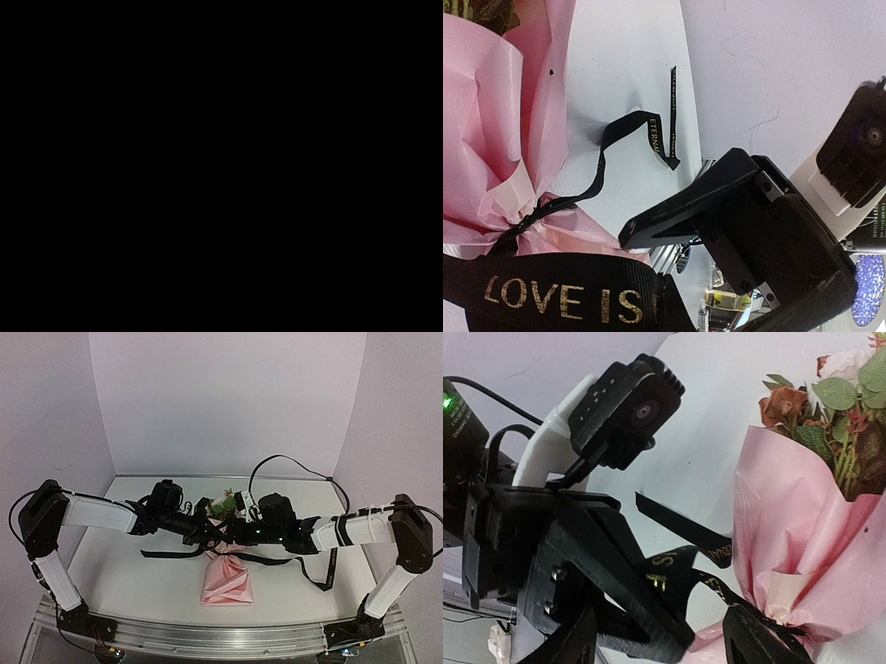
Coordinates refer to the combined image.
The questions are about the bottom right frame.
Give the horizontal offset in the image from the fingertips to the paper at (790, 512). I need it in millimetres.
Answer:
right 97
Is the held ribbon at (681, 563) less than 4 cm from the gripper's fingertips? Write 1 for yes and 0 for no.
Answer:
1
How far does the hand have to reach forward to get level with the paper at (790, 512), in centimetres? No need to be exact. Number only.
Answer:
8
